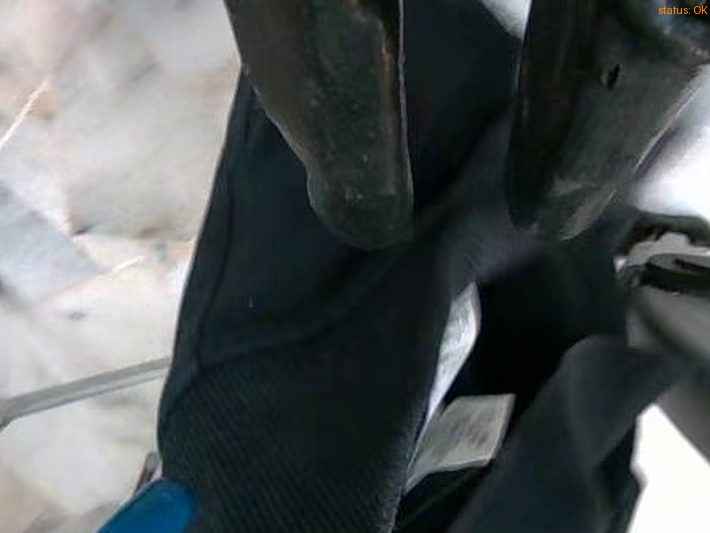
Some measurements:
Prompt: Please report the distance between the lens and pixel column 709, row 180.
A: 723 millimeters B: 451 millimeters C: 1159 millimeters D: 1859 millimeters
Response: A

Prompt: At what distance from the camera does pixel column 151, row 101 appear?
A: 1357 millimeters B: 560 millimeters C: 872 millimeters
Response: C

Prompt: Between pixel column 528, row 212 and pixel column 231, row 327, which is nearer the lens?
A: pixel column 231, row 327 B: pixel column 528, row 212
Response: B

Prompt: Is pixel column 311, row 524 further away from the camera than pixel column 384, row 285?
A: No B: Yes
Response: A

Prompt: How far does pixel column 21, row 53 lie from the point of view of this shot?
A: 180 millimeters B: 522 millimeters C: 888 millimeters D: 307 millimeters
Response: C

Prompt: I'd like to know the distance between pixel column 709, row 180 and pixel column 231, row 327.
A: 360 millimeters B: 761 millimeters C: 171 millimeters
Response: B

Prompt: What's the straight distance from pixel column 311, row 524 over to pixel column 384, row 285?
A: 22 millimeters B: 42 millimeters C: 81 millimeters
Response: B

